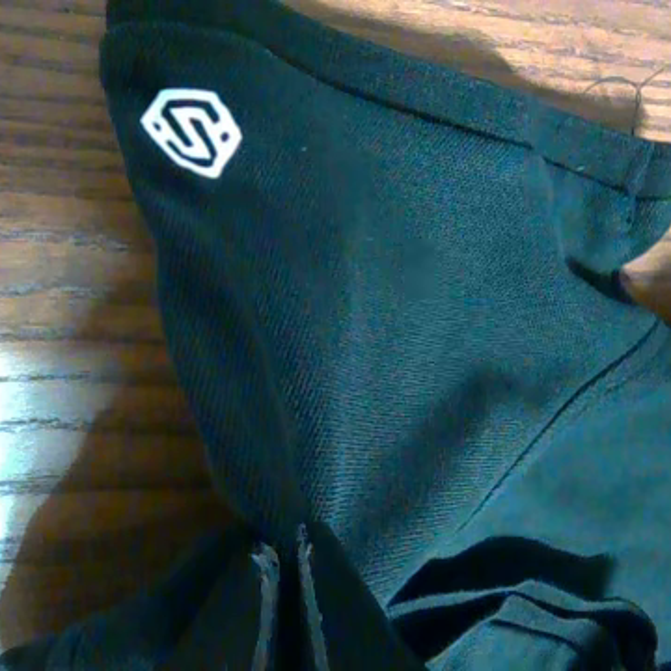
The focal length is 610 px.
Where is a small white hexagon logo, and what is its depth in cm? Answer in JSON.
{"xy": [187, 122], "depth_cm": 12.7}
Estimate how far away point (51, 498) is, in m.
0.15
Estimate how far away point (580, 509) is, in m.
0.20
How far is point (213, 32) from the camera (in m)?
0.13
